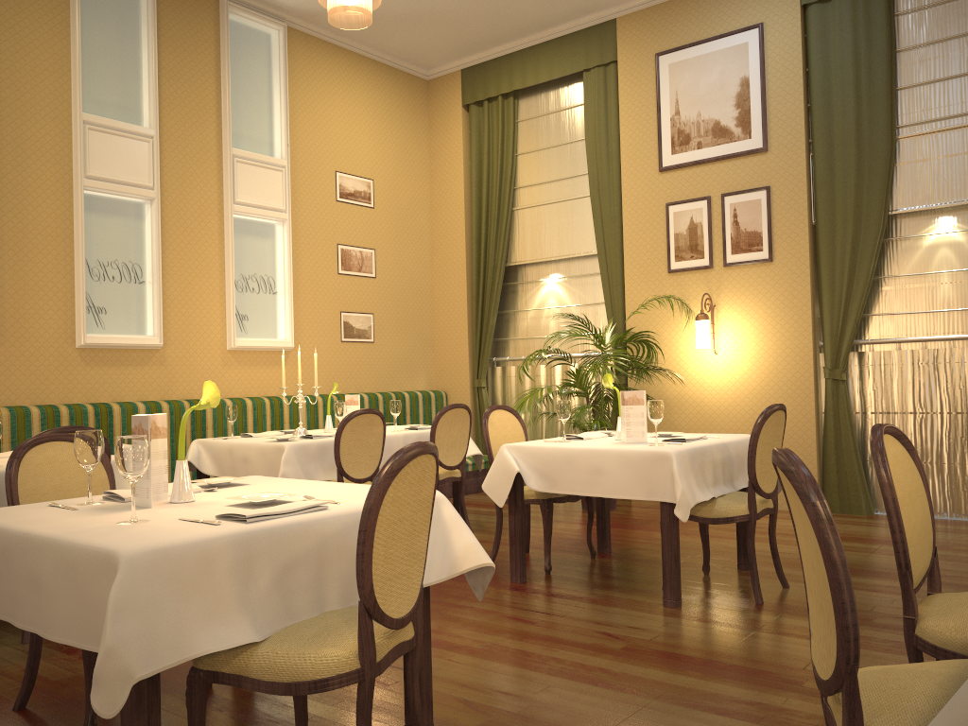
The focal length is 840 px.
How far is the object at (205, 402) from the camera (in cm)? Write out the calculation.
Opposite edges: (208, 380), (177, 503)
True size ≈ 39.2 cm
Size in the image = √((208 - 177)² + (503 - 380)²) = 127 px
Distance from the camera = focal length · true size / size in the image = 840 · 39.2 / 127 = 259.3 cm
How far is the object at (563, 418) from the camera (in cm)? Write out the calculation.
Opposite edges: (567, 396), (563, 441)
True size ≈ 25.2 cm
Size in the image = √((567 - 563)² + (441 - 396)²) = 45 px
Distance from the camera = focal length · true size / size in the image = 840 · 25.2 / 45 = 470.4 cm
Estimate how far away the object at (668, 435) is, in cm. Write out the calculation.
Opposite edges: (657, 435), (683, 435)
True size ≈ 15.2 cm
Size in the image = 683 - 657 = 26 px
Distance from the camera = focal length · true size / size in the image = 840 · 15.2 / 26 = 491.1 cm
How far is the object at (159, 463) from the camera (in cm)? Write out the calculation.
Opposite edges: (148, 414), (153, 506)
True size ≈ 28.1 cm
Size in the image = √((153 - 148)² + (506 - 414)²) = 92 px
Distance from the camera = focal length · true size / size in the image = 840 · 28.1 / 92 = 256.6 cm
